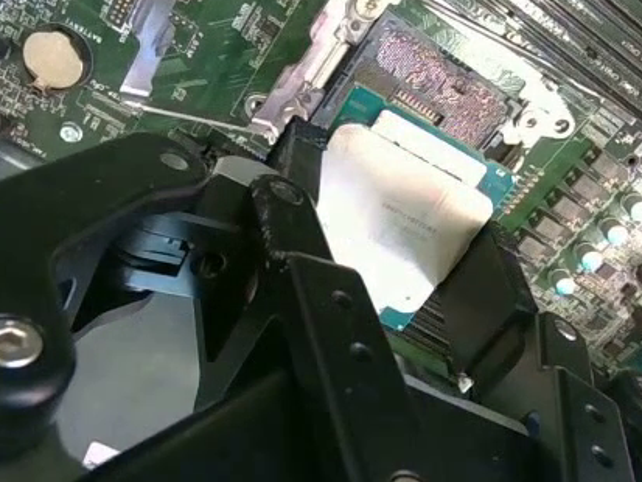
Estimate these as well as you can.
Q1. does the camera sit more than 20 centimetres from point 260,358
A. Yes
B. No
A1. B

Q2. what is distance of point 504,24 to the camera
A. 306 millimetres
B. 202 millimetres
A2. B

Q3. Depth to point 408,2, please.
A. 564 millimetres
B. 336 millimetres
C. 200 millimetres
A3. C

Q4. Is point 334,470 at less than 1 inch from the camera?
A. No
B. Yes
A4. A

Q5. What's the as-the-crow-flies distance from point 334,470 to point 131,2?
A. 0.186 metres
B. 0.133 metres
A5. A

